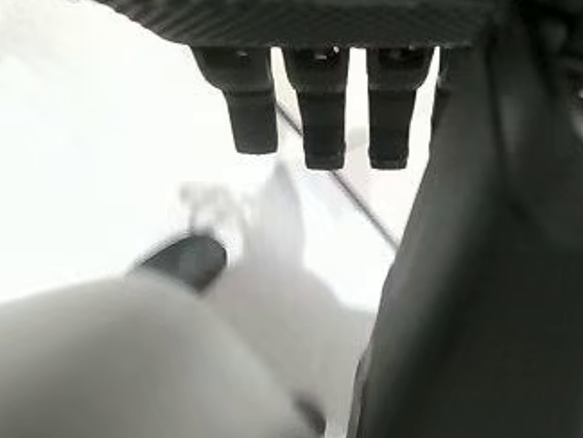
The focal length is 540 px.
Tell me whether the spot at (x=408, y=415) is closer to the camera than the spot at (x=253, y=112). Format: JSON
=> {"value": true}
what depth is the spot at (x=264, y=13) at
In cm, please. Format: JSON
=> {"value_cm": 7.4}
From this vantage point, how far off is the spot at (x=539, y=121)? In cm, please. Format: JSON
=> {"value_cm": 4.6}
I'm trying to figure out if the spot at (x=528, y=386) or the spot at (x=43, y=166) is closer to the camera. Which? Format: JSON
=> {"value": "spot at (x=528, y=386)"}
